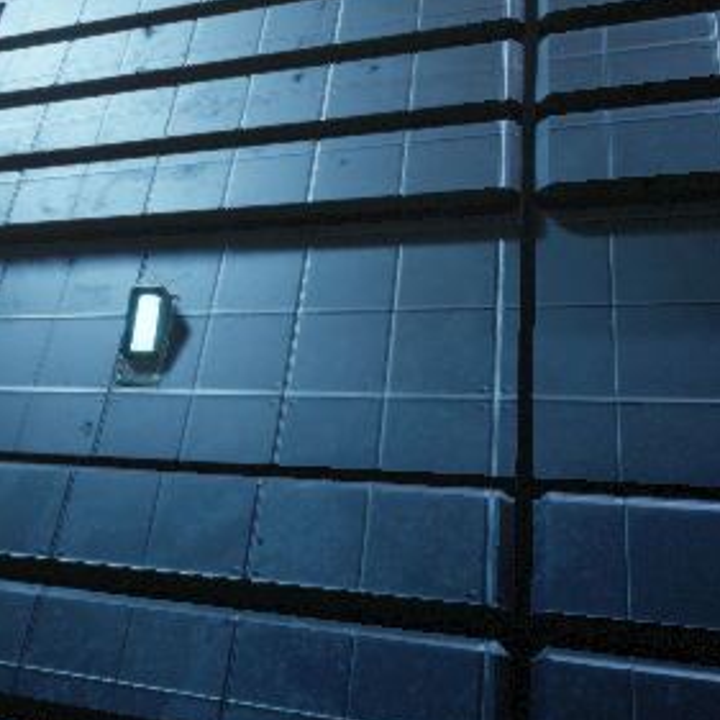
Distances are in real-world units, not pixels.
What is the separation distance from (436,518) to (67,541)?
2.61m

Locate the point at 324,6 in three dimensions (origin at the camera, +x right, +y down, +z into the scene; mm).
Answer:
(-404, -3413, 8109)

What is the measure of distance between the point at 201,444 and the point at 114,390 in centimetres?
98

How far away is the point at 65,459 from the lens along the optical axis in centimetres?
640

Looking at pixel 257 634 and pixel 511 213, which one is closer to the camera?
pixel 257 634

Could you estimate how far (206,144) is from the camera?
7.57 meters

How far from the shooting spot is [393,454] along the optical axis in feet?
19.2

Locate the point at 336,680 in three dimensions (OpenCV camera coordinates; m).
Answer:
(-0.16, 1.93, 4.94)

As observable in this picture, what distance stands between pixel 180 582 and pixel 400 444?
1806 millimetres

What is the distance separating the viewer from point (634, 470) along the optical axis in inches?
219

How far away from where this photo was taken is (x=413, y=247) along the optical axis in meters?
6.73

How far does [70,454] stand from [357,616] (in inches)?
104

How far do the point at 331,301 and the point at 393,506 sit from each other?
188 cm

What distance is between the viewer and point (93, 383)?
21.6ft

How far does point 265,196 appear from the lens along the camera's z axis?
7009mm

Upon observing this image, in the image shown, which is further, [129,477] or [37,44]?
[37,44]

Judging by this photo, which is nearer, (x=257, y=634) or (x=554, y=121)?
(x=257, y=634)

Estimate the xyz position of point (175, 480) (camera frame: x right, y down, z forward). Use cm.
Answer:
(-135, 87, 577)

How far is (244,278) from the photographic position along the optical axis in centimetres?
687

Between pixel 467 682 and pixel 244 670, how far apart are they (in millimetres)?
1329

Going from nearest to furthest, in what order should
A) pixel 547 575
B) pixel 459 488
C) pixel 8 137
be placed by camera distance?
pixel 547 575
pixel 459 488
pixel 8 137

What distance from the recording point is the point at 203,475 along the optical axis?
5.83 metres

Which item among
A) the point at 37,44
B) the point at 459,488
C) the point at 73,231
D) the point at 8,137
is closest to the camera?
the point at 459,488
